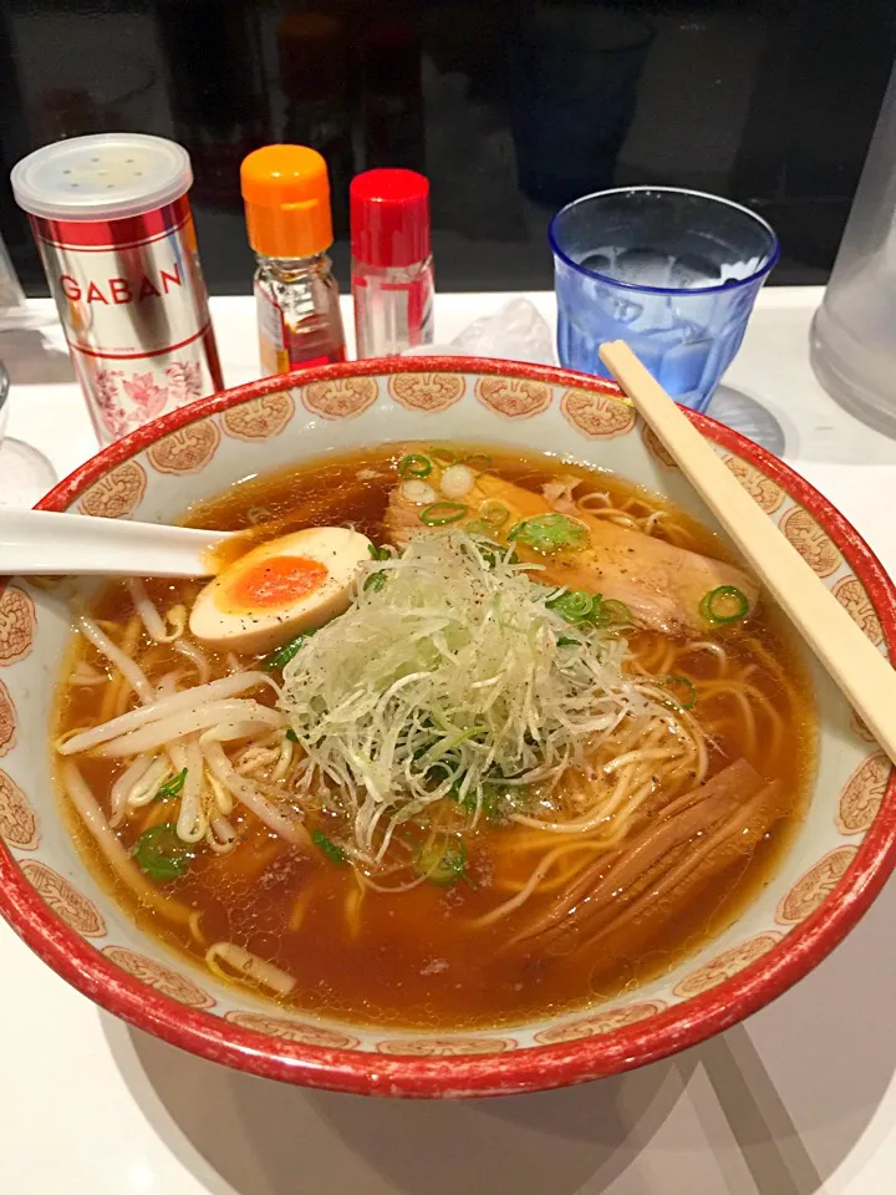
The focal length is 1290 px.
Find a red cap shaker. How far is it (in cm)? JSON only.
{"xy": [390, 262], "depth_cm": 49.2}
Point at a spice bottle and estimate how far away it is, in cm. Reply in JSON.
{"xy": [123, 273], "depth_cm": 44.4}
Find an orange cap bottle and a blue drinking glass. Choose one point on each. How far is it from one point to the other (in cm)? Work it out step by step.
Orange cap bottle: pixel (293, 258), depth ≈ 46.4 cm
Blue drinking glass: pixel (660, 281), depth ≈ 54.0 cm
Difference across the image ≈ 14.5 cm
Depth difference = 54.0 − 46.4 = 7.6 cm
Total distance = √(difference across the image² + depth difference²) = √(14.5² + 7.6²) = 16.4 cm
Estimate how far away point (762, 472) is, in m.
0.404
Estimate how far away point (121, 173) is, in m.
0.445
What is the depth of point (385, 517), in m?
0.462
